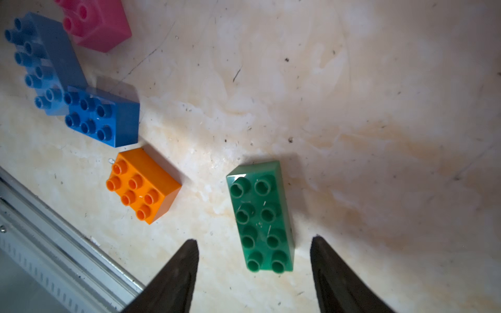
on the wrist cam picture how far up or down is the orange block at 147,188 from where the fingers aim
Up by 0.8 cm

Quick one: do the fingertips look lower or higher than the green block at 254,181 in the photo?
Lower

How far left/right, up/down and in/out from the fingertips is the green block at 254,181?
Right by 0.1 cm; up by 2.8 cm; forward by 2.3 cm

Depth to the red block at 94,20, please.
About 11.4 cm

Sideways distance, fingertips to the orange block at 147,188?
Left by 7.9 cm

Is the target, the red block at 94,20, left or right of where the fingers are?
Left

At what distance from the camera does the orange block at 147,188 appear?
About 13.2 cm

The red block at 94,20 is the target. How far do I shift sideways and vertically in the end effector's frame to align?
Left by 10.3 cm; up by 11.0 cm

